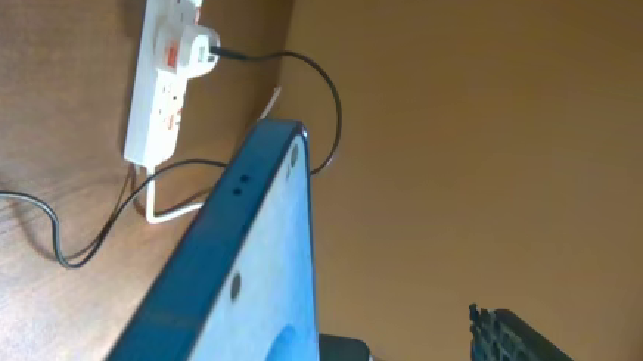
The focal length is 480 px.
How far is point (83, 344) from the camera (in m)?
0.514
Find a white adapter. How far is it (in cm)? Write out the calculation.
Pixel: (177, 58)
Endpoints: (137, 58), (211, 70)
Size in pixels = √((211 - 137)² + (70 - 58)²) = 75 px
True size ≈ 6.8 cm
Distance = focal length · true size / size in pixels = 480 · 6.8 / 75 = 43.5 cm
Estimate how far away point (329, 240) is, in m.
0.898
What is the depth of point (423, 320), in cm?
89.3
